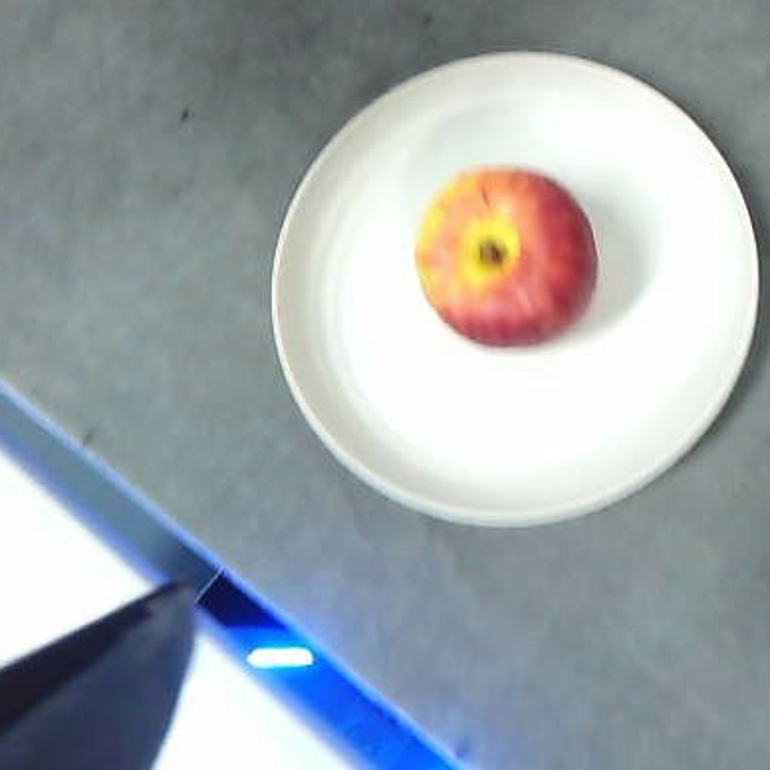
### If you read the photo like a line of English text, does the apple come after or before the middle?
after

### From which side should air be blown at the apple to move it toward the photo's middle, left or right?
right

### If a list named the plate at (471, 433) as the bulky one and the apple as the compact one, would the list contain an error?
no

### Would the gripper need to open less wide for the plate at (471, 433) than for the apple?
no

